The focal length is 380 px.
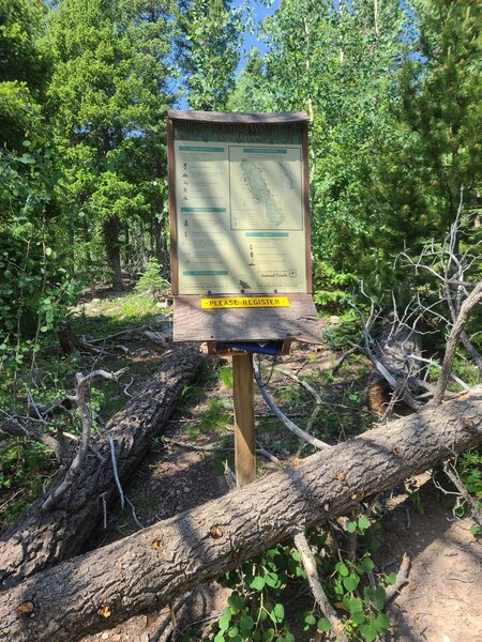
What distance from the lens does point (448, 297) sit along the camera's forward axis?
9.67 feet

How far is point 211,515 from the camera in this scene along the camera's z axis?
202 cm

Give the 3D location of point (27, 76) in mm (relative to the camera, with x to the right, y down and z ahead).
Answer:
(-3346, -3832, 5953)

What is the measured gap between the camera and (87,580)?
1.77 m

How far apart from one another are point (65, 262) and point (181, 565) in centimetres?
309

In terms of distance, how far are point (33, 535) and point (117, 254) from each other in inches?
538

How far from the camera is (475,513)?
7.84ft

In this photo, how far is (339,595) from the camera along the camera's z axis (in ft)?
6.63

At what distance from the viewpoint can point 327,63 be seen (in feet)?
22.0

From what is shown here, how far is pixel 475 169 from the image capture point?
436 cm

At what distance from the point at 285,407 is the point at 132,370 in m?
2.54

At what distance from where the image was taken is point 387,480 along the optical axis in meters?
2.35

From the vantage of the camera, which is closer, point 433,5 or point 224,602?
point 224,602

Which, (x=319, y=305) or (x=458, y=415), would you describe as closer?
(x=458, y=415)

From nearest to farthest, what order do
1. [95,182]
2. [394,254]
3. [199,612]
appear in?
[199,612], [394,254], [95,182]

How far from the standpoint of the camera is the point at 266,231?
2.08 meters

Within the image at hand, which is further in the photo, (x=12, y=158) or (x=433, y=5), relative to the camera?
(x=433, y=5)

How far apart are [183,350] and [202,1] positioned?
5.23 m

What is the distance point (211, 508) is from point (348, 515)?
0.91 m

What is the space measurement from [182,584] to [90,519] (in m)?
1.07

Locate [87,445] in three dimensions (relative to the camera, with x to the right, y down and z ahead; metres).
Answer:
(-0.93, 0.75, 2.29)

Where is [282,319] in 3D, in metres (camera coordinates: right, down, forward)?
(0.22, -0.01, 2.02)

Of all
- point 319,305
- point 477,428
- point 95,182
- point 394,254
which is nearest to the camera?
point 477,428
